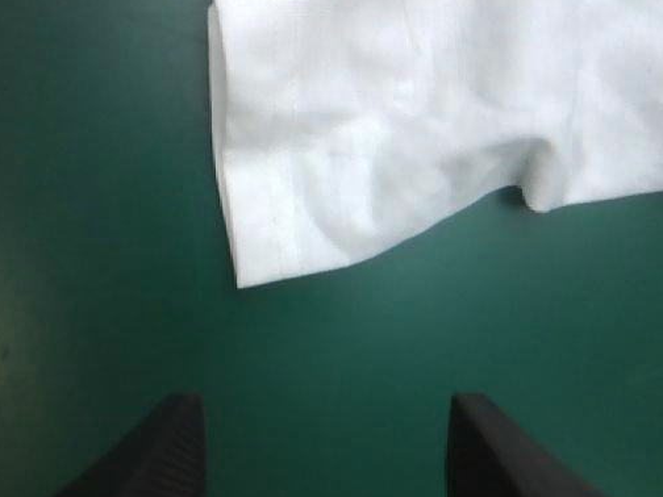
To face the white fabric seen at 375,107 head-on, the hand should translate 0.015 m to the right and 0.048 m up.
